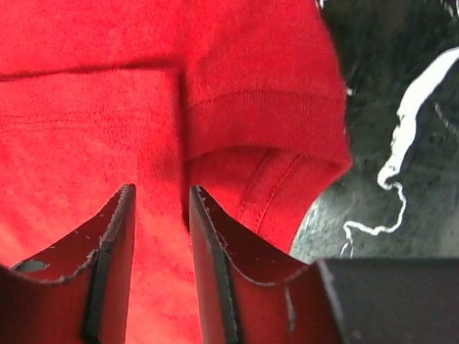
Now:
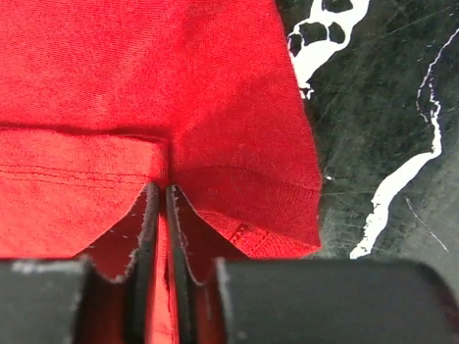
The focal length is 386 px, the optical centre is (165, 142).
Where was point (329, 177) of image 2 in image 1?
[349, 92]
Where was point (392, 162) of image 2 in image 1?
[416, 65]
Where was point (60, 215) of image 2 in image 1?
[81, 163]
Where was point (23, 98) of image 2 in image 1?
[38, 45]
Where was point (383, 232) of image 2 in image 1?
[412, 147]
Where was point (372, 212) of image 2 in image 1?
[398, 125]
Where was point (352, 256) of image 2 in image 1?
[380, 178]
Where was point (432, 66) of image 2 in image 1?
out of view
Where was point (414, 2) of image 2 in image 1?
out of view
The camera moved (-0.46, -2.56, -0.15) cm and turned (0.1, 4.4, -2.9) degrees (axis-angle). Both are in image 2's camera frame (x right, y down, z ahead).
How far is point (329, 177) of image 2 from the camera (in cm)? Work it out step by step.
In image 1: (349, 92)
Lens distortion: small
Corrected for the turn = (349, 92) rotated by (-0.1, -4.4, 2.9) degrees = (316, 103)
Shift in y = 103 - 177 = -74 px
Pixels from centre = 103 - 142 = -39 px
Depth = (focal length * move down - pixels from centre * move ahead) / shift = (386 * (-2.56) - (-39) * (-0.15)) / (-74) = (-988.16 - 5.85) / (-74) = -994.01 / (-74) = 13.4 cm
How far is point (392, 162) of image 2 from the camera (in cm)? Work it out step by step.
In image 1: (416, 65)
Lens distortion: small
Corrected for the turn = (416, 65) rotated by (-0.1, -4.4, 2.9) degrees = (379, 81)
Shift in y = 81 - 162 = -81 px
Pixels from centre = 81 - 142 = -61 px
Depth = (focal length * move down - pixels from centre * move ahead) / shift = (386 * (-2.56) - (-61) * (-0.15)) / (-81) = (-988.16 - 9.15) / (-81) = -997.31 / (-81) = 12.3 cm
